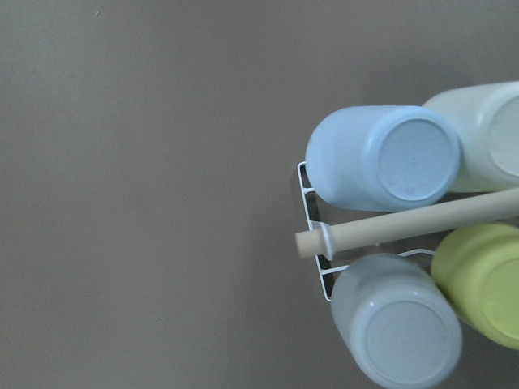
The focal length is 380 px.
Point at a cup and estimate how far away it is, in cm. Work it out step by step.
Pixel: (397, 324)
Edge pixels: (351, 353), (440, 293)
Apparent size = sqrt((440 - 351)**2 + (353 - 293)**2) = 107 px
Actual size ~ 6.5 cm
Depth = focal length * actual size / apparent size = 380 * 6.5 / 107 = 23.1 cm
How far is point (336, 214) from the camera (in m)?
0.360
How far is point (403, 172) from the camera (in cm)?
20.0
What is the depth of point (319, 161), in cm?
26.0
